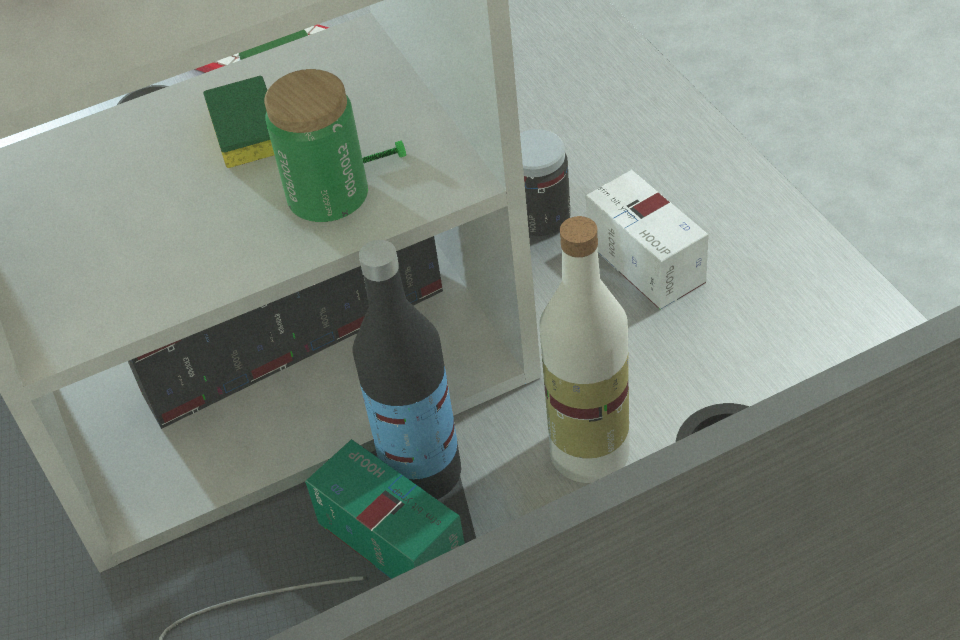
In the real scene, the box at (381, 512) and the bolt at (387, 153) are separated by 0.32 metres, point to point.
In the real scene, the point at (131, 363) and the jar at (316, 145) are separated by 0.34 metres, point to point.
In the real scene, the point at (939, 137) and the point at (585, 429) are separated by 1.90 metres, point to point.
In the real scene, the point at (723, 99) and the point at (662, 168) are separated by 1.50 metres, point to point.
